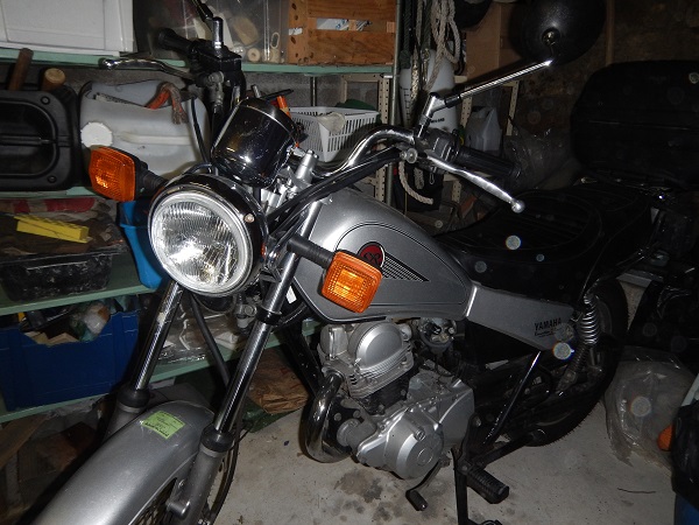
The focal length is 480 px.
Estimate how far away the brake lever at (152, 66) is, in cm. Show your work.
Opposite edges: (98, 61), (191, 74)
Actual size ≈ 17.3 cm
Size in pixels = √((191 - 98)² + (74 - 61)²) = 94 px
Distance = focal length · actual size / size in pixels = 480 · 17.3 / 94 = 88.3 cm
